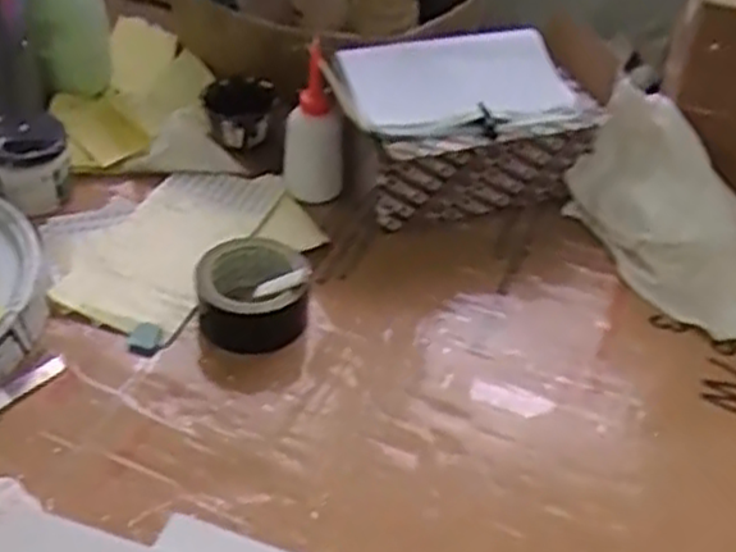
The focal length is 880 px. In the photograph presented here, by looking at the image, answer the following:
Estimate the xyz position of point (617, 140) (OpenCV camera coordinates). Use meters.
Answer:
(0.232, -0.127, 0.843)

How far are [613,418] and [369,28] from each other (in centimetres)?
41.0

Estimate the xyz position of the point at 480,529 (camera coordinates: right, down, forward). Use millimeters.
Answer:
(78, 176, 622)

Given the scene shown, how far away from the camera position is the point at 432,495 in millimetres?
640

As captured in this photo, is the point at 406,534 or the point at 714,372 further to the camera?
the point at 714,372

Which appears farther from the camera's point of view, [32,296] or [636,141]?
[636,141]

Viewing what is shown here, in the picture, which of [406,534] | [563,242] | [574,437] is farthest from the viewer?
[563,242]

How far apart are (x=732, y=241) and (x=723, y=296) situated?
51 mm

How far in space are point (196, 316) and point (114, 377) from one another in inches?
3.20

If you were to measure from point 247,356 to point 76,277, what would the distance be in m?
0.164

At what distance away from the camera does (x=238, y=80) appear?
34.13 inches

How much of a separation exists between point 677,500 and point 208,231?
42.3 cm

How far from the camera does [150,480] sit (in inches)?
24.16

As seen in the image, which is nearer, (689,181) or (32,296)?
(32,296)

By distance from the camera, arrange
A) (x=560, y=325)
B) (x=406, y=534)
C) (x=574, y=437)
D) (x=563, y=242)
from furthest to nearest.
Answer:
(x=563, y=242) → (x=560, y=325) → (x=574, y=437) → (x=406, y=534)

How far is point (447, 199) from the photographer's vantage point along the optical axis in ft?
2.713

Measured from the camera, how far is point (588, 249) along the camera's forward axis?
850 millimetres

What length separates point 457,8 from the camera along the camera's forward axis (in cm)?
92.2

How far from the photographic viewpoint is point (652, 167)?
0.824 m

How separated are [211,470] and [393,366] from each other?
17.5 cm

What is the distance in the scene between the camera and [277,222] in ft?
2.716

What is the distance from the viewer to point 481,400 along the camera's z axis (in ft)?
2.300

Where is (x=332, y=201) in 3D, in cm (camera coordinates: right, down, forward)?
(-3.5, -7.2, 86.2)
